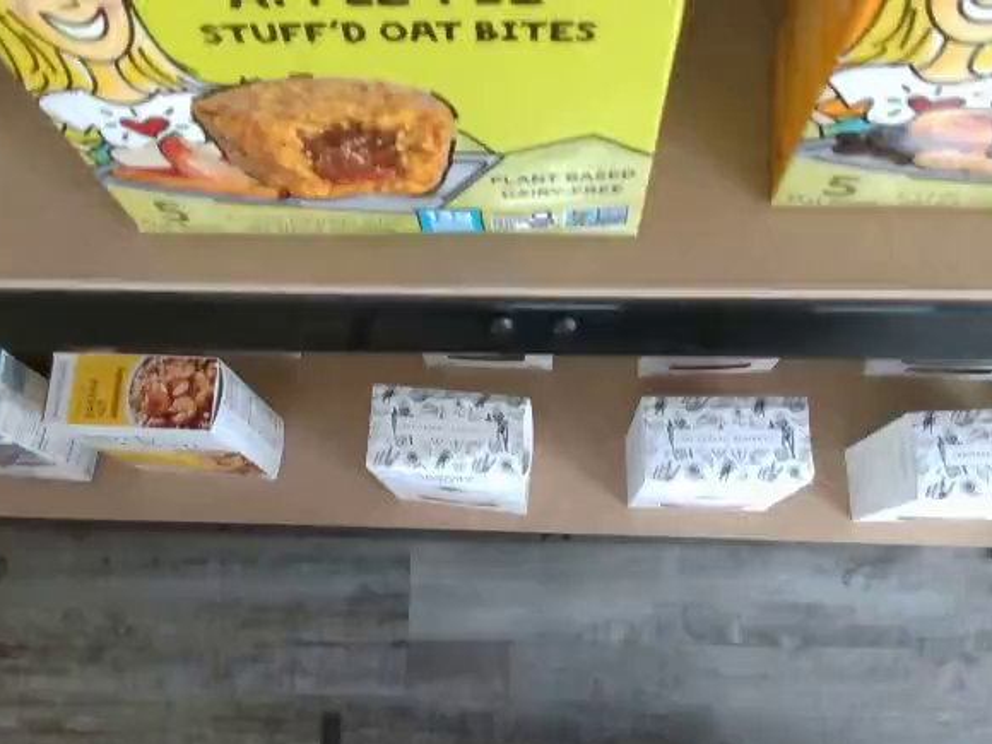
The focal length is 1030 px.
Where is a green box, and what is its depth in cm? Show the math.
Position in the image: (366, 120)
Edge pixels: (50, 117), (659, 117)
Apparent size = 659 - 50 = 609 px
Real size ≈ 15.2 cm
Distance = focal length × real size / apparent size = 1030 × 15.2 / 609 = 25.7 cm
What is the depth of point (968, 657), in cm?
95.4
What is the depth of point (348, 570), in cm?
102.3
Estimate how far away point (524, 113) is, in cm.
25.0
